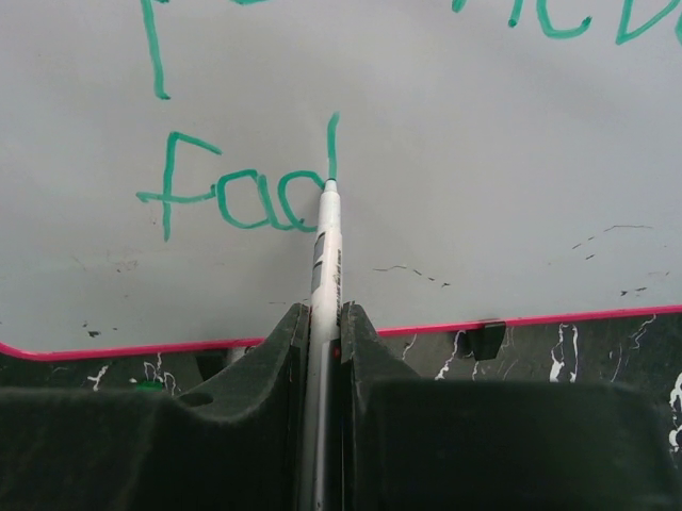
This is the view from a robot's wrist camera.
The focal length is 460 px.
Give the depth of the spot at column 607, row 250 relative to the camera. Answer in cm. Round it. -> 23 cm
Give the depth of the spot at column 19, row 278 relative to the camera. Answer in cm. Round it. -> 20 cm
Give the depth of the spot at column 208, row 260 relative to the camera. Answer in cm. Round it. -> 21 cm
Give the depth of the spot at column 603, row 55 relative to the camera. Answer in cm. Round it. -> 16 cm
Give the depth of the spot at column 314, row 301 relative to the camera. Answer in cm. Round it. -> 14 cm
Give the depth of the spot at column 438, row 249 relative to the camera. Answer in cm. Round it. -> 22 cm
